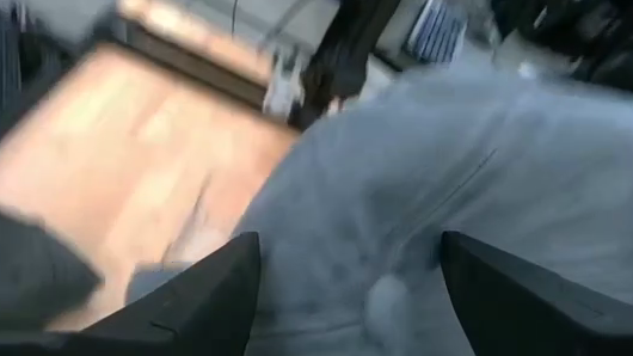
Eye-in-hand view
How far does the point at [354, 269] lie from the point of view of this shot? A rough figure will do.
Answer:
11 centimetres
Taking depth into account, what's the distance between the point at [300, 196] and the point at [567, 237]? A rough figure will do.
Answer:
7 centimetres
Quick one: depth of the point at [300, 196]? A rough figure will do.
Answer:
11 centimetres
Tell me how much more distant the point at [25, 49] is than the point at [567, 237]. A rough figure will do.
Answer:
44 centimetres
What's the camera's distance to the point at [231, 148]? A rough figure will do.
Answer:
63 centimetres
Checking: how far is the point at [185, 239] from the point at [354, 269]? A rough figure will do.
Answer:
44 centimetres
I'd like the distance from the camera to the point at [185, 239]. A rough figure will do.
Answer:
50 centimetres
